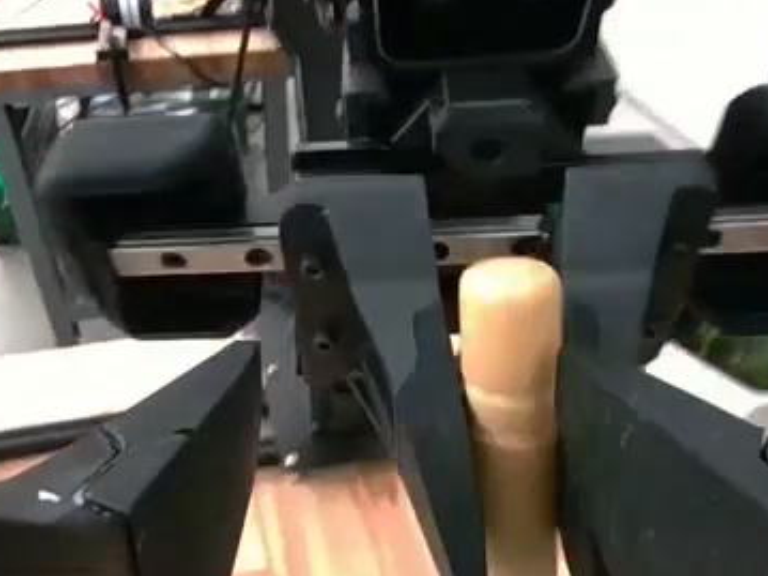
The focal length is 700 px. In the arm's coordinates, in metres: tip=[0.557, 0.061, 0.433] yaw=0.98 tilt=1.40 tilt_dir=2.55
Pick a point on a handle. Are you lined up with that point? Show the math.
Handle: pixel (510, 410)
Spot straight below the gripper: (414, 439)
Error right in the picture: about 0.015 m
Error up in the picture: about 0.001 m
Picture right, in the arm's axes = (cos(yaw), sin(yaw)) = (cos(0.98), sin(0.98)) = (0.557, 0.830)
Picture up, in the arm's axes = (-sin(yaw), cos(yaw)) = (-0.830, 0.557)
Move = error right * picture right + error up * picture up = 0.015 * (0.557, 0.830) + 0.001 * (-0.830, 0.557) = (0.008, 0.013) m
Target = tip + move = (0.557, 0.061) + (0.008, 0.013) = (0.565, 0.074) m
Length of the move = sqrt(0.008^2 + 0.013^2) = 0.015 m
Lined up (within 0.02 m)? 0.015 < 0.02, so yes
